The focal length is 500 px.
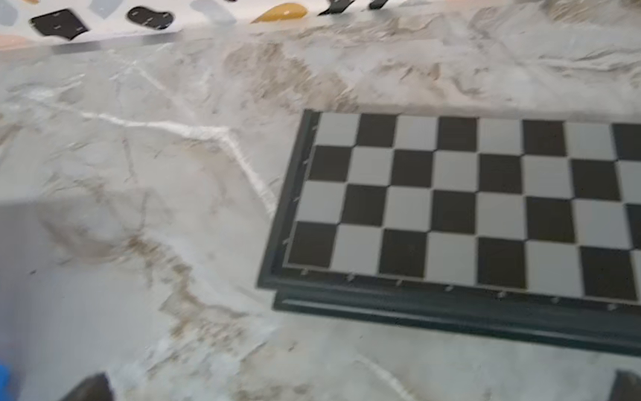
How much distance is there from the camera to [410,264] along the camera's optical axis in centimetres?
29.0

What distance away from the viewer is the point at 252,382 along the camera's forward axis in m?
0.318

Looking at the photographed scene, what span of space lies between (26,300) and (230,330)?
152 mm

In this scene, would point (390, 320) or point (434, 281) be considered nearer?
point (434, 281)

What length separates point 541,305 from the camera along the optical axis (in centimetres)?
26.4

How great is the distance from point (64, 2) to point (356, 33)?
302 millimetres

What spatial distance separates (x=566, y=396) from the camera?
0.277 metres

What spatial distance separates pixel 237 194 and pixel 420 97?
158 millimetres

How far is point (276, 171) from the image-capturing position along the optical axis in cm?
38.7

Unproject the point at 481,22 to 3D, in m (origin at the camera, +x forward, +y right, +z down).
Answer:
(0.418, 0.144, -0.148)

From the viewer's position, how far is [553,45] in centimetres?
38.9

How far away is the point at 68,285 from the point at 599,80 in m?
0.412

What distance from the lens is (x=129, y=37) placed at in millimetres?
517

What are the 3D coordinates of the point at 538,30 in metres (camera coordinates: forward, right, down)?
(0.399, 0.188, -0.136)

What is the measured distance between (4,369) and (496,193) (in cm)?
32.0

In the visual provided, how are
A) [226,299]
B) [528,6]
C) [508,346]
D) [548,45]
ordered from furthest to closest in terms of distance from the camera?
[528,6] > [548,45] > [226,299] > [508,346]

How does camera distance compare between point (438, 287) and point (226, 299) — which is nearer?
point (438, 287)

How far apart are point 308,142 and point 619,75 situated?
24.6 centimetres

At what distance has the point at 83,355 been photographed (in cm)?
34.9

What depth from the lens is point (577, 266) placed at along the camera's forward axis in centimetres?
26.9

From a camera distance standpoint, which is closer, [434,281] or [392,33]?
[434,281]

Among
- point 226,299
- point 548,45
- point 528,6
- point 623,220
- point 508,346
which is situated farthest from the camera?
point 528,6

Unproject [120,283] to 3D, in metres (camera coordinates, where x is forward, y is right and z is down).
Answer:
(0.369, -0.134, 0.049)
